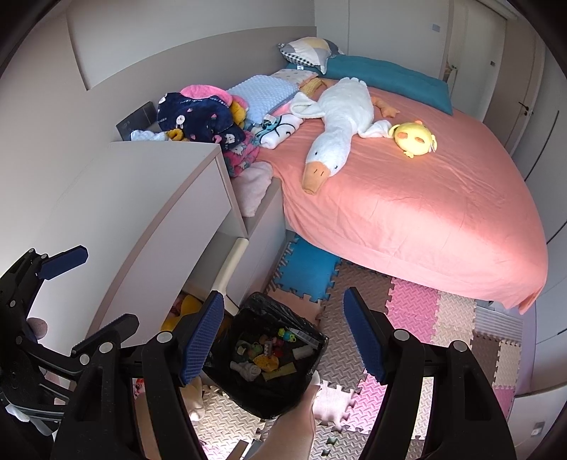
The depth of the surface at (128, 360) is 6.0 centimetres.
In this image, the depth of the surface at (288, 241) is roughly 113.2 centimetres.
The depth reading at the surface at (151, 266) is 30.8 centimetres.
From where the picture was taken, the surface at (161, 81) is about 58.1 centimetres away.
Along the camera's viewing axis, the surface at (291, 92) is 90.6 centimetres out.
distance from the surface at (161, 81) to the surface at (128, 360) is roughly 93.6 centimetres
